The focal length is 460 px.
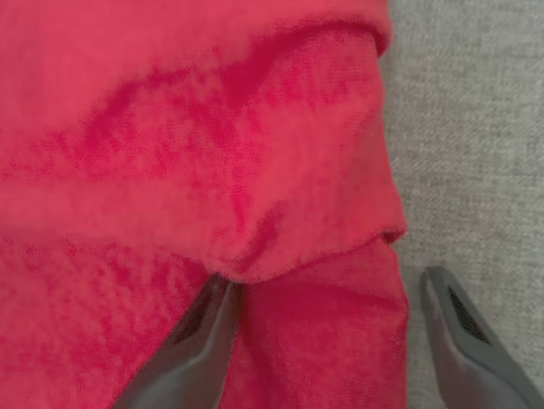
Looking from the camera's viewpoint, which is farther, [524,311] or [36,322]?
[36,322]

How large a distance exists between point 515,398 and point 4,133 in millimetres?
136

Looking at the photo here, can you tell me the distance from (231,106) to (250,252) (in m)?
0.038

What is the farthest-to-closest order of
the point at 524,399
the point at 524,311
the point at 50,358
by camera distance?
the point at 50,358
the point at 524,311
the point at 524,399

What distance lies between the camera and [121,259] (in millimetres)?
117

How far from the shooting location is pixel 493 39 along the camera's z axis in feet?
0.345

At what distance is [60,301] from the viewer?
0.392ft

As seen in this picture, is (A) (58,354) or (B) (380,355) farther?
(A) (58,354)

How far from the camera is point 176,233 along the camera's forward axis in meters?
0.108

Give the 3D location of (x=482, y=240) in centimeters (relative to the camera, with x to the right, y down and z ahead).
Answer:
(4.6, 0.8, 9.5)

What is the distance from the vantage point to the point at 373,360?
0.304 feet

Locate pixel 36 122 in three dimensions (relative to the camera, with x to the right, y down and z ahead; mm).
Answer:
(-60, -20, 130)

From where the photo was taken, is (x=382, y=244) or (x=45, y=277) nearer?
(x=382, y=244)

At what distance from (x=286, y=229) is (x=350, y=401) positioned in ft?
0.130

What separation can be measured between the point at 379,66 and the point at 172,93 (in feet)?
0.166

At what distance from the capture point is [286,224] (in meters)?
0.098

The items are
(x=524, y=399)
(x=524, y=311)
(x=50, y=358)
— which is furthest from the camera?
(x=50, y=358)

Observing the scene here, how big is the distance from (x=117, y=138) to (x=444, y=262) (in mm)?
87

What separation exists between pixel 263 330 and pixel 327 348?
0.054 feet

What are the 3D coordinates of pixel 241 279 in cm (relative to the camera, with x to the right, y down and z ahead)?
(-0.7, 1.7, 10.4)

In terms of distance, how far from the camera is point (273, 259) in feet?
0.324

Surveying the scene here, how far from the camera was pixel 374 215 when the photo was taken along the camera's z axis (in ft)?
0.320

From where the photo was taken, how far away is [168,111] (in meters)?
0.120
